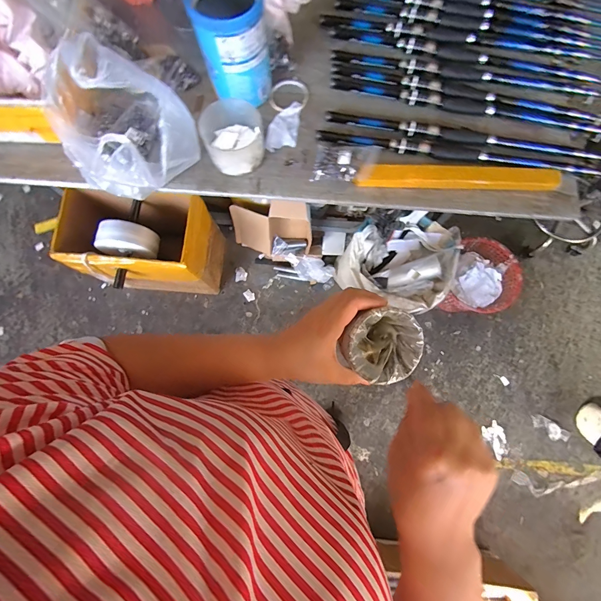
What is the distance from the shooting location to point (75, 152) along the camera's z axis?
0.572 m

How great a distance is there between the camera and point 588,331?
1332 mm

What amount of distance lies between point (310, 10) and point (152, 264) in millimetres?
821

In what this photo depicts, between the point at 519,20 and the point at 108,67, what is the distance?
850mm

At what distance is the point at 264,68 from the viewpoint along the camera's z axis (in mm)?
607

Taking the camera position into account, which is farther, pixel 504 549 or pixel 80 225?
pixel 504 549

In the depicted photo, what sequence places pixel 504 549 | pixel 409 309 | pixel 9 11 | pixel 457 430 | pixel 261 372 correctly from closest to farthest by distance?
pixel 457 430, pixel 261 372, pixel 9 11, pixel 409 309, pixel 504 549

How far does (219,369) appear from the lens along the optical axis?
347 millimetres

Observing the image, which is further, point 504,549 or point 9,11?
point 504,549

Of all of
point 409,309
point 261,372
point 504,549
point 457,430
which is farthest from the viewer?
point 504,549

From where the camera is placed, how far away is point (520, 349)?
131.4 cm

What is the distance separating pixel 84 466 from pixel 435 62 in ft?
2.891

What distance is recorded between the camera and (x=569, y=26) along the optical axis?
68.3cm

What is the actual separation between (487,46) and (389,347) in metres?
0.759

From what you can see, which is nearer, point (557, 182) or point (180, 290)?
point (557, 182)

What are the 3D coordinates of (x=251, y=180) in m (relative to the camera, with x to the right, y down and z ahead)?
(-0.101, -0.244, 0.635)

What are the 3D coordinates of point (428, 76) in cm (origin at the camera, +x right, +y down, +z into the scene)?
(27.2, -47.4, 65.8)

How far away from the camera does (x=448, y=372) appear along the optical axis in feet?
4.261

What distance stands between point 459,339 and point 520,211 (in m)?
0.845

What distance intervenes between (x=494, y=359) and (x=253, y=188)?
4.037ft

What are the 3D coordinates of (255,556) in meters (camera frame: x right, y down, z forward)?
(-0.026, 0.148, 0.180)

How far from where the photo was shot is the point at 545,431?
4.053 ft

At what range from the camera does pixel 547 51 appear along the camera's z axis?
0.675 m
